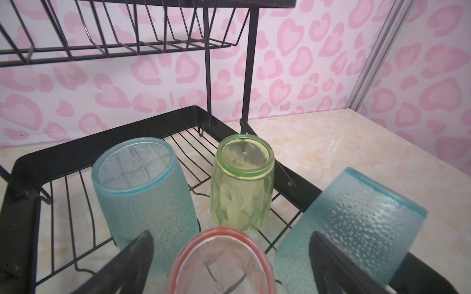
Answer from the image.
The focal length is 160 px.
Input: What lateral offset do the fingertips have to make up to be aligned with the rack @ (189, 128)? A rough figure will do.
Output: 4 inches to the left
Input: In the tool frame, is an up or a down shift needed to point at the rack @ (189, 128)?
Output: down
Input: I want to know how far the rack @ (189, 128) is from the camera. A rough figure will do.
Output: approx. 15 inches
